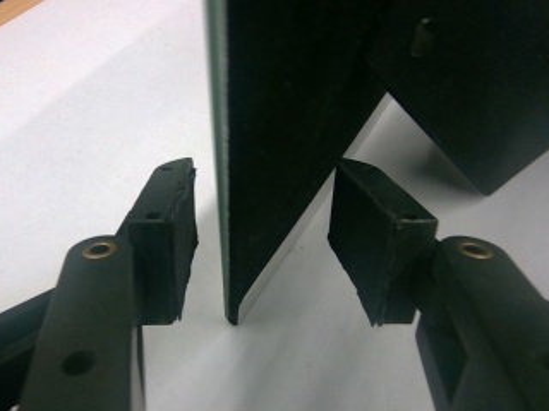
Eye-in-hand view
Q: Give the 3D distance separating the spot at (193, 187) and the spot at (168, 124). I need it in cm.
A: About 12.1cm, straight-line.
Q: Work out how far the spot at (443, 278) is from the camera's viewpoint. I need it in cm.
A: Estimated at 7.4cm.
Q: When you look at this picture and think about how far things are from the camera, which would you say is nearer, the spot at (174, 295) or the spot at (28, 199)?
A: The spot at (174, 295) is closest.
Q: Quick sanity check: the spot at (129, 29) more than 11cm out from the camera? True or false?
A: true
